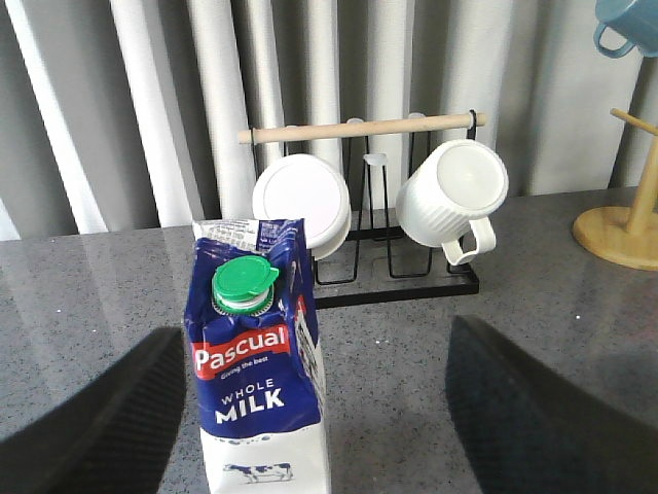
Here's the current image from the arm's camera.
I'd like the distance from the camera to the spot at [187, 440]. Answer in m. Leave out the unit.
0.397

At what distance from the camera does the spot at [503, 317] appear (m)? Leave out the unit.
0.505

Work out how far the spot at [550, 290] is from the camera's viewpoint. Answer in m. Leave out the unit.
0.537

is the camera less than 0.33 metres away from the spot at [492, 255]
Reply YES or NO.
NO

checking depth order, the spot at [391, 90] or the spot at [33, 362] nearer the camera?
spot at [33, 362]

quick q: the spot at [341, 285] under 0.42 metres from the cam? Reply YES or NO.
NO

